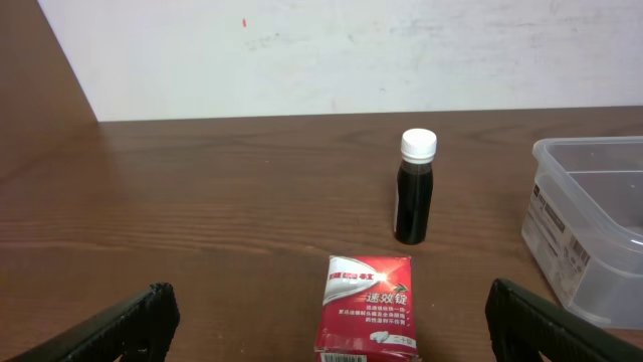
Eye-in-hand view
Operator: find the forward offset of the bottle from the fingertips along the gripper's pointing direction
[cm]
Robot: Around 19.2cm
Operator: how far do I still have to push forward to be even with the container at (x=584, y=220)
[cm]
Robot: Around 12.4cm
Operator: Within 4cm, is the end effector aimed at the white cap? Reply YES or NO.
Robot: NO
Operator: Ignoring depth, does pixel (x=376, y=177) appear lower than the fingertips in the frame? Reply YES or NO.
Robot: NO
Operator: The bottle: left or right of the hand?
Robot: Right
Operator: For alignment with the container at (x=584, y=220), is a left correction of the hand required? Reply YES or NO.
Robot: NO
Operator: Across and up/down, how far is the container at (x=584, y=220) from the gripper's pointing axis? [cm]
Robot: 18.6cm right and 5.4cm down
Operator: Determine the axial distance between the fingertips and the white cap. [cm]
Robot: Around 19.1cm
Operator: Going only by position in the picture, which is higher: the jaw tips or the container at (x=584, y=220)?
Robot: The container at (x=584, y=220)
